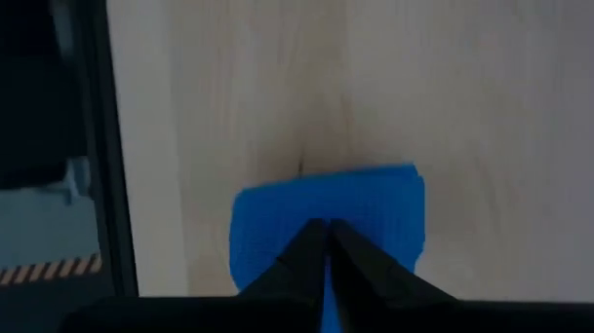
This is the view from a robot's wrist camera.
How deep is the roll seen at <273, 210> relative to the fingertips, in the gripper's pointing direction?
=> That'd be 0.006 meters.
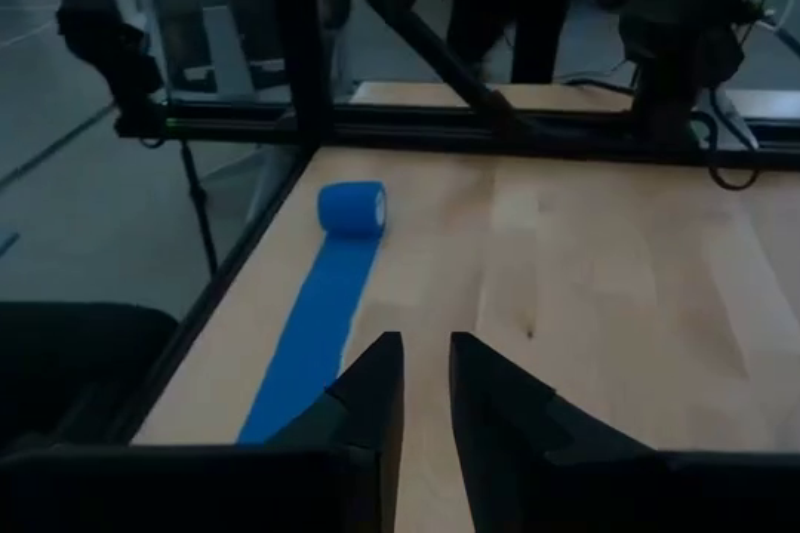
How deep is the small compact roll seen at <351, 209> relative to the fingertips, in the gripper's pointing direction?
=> That'd be 0.312 meters.
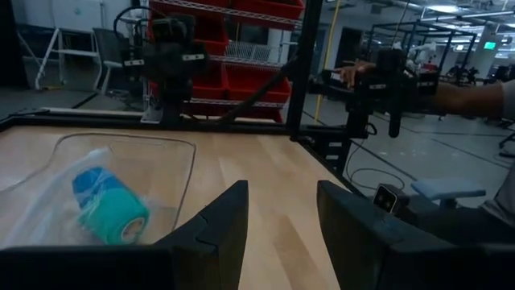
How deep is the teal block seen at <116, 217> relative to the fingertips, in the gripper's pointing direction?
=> That'd be 0.153 meters.
